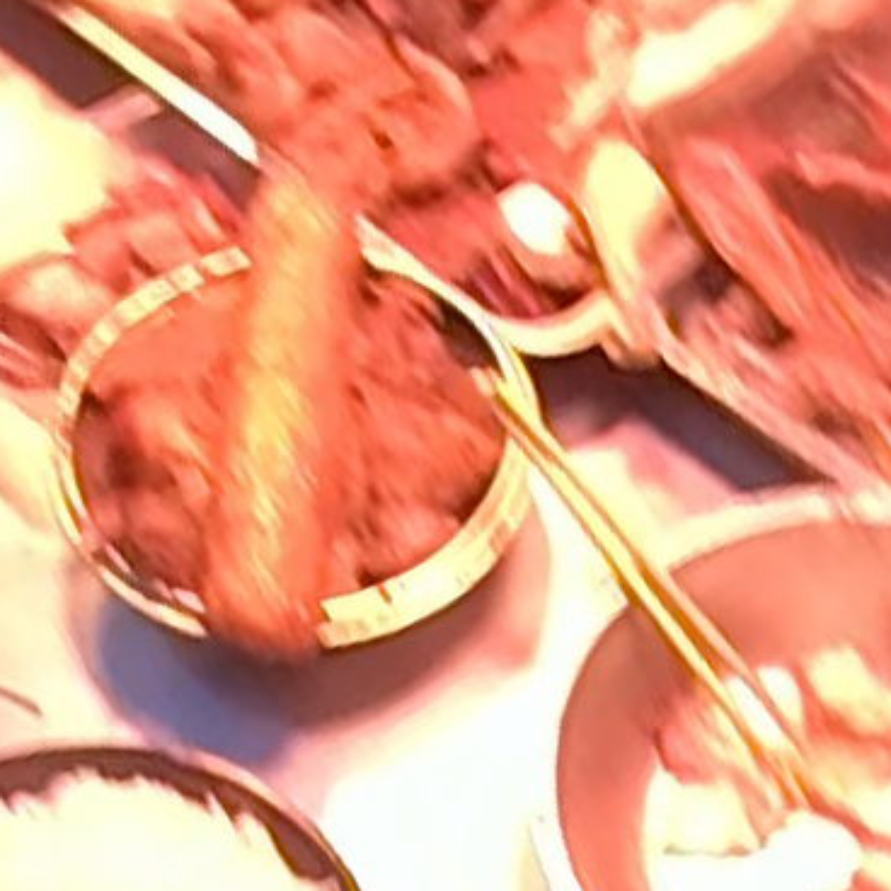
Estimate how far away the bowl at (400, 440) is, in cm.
64.8
